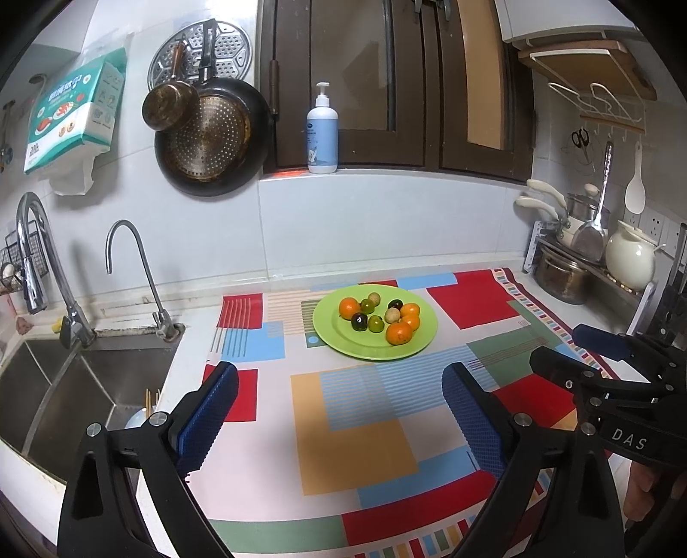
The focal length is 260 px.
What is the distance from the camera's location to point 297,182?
17.98 inches

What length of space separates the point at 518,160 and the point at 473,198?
0.263 meters

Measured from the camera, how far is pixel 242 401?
1.038 feet

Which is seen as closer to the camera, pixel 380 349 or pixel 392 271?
pixel 380 349

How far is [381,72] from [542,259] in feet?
2.058

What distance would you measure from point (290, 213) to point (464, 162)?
0.451 m

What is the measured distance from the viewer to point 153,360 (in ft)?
1.318

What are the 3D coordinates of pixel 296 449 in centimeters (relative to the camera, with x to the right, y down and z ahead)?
(-5.1, 18.2, 26.2)

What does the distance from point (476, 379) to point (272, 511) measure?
326 millimetres

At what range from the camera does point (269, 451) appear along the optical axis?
10.10 inches

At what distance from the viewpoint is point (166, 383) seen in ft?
1.089

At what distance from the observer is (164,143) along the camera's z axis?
32.6 cm

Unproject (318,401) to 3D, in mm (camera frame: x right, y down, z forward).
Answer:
(-29, 145, 326)

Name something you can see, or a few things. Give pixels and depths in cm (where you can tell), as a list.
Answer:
- steel sink (65,386)
- soap bottle (322,132): 42.2 cm
- colourful patterned cloth (352,428): 28.8 cm
- green plate (413,344): 39.8 cm

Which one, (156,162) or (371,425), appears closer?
(371,425)

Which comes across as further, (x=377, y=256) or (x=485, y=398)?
(x=377, y=256)

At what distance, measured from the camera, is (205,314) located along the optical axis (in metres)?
0.497

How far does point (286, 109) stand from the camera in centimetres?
43.5
